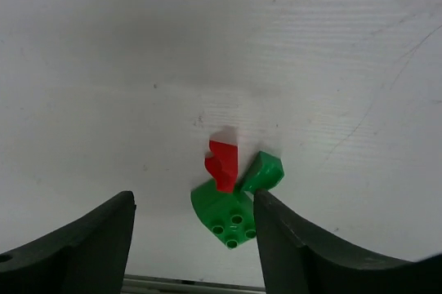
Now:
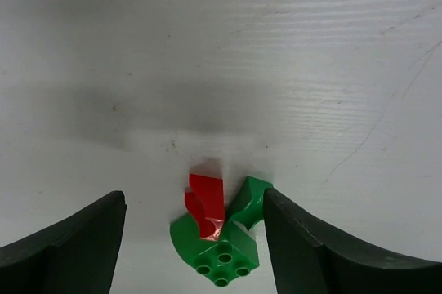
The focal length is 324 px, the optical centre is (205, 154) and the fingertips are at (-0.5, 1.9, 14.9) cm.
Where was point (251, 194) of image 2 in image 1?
[261, 166]
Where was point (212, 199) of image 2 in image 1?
[228, 165]
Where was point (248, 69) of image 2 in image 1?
[264, 58]
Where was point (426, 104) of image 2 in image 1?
[410, 95]
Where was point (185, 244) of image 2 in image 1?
[204, 207]
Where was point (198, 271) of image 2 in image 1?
[213, 231]
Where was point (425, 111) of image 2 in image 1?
[409, 101]
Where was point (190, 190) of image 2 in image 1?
[210, 155]
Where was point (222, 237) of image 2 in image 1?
[236, 198]
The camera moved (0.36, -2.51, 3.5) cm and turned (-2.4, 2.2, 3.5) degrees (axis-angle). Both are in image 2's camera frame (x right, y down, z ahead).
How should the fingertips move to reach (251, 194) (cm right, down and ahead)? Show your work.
Same point in image 1: (261, 166)
Lens distortion: small
Corrected for the turn = (261, 166) rotated by (2.4, -2.2, -3.5) degrees = (248, 149)
Disparity in y = 149 − 194 = -45 px
Pixels from centre = 149 − 154 = -5 px
Depth = (focal length × move down − pixels from centre × move ahead) / disparity = (324 × (-2.51) − (-5) × 3.5) / (-45) = (-813.24 − (-17.5)) / (-45) = -795.74 / (-45) = 17.7 cm
Right of the camera = (x − centre x) × depth / focal length = (251 − 205) × 17.7 / 324 = 2.5 cm
Down from the camera = (y − centre y) × depth / focal length = (194 − 154) × 17.7 / 324 = 2.2 cm
From the fingertips = (right, down, depth) − fingertips = (2.5, 2.2, 17.7) − (-0.5, 1.9, 14.9) = (3.0, 0.3, 2.8) cm
Would the fingertips close on that exact spot? no
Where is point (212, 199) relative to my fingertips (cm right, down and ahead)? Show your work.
Same point in image 1: (228, 165)
Lens distortion: small
Corrected for the turn = (228, 165) rotated by (2.4, -2.2, -3.5) degrees = (216, 150)
Disparity in y = 150 − 199 = -49 px
Pixels from centre = 150 − 154 = -4 px
Depth = (focal length × move down − pixels from centre × move ahead) / disparity = (324 × (-2.51) − (-4) × 3.5) / (-49) = (-813.24 − (-14)) / (-49) = -799.24 / (-49) = 16.3 cm
Right of the camera = (x − centre x) × depth / focal length = (212 − 205) × 16.3 / 324 = 0.4 cm
Down from the camera = (y − centre y) × depth / focal length = (199 − 154) × 16.3 / 324 = 2.3 cm
From the fingertips = (right, down, depth) − fingertips = (0.4, 2.3, 16.3) − (-0.5, 1.9, 14.9) = (0.9, 0.4, 1.4) cm
Would the fingertips close on that exact spot? maybe
